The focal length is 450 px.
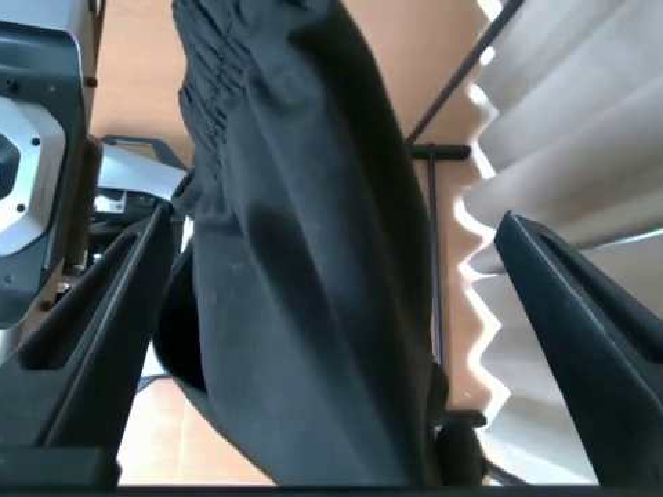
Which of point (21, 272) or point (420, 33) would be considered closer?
point (21, 272)

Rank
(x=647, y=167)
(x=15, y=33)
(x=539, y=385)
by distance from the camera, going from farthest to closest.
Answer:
(x=539, y=385) > (x=647, y=167) > (x=15, y=33)

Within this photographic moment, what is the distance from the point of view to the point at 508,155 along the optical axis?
3.726ft

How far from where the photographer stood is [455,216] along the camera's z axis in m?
1.246

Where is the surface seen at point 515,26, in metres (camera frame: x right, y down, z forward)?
(0.409, -0.493, 1.007)

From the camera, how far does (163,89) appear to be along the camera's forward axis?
1.176 m

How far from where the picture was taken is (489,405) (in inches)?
46.78

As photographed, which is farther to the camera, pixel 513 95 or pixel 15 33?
pixel 513 95

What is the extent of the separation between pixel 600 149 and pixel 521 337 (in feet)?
1.754

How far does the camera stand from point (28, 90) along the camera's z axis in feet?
1.319

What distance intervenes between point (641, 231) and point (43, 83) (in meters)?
0.852

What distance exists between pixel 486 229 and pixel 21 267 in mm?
1117

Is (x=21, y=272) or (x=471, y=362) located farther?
(x=471, y=362)

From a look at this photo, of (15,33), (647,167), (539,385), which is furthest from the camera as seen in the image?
(539,385)

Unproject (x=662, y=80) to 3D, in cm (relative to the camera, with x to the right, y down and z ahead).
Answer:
(47.2, -24.0, 65.6)

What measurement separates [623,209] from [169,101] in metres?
1.064

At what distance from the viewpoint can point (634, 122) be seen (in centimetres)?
70.9

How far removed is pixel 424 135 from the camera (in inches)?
49.89

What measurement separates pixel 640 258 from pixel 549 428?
52.1cm

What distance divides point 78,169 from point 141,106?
80.7cm

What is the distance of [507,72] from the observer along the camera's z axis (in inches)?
43.42

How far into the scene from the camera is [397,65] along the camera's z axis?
4.233 ft

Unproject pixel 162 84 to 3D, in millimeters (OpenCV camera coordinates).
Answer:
(-460, -445, 1177)
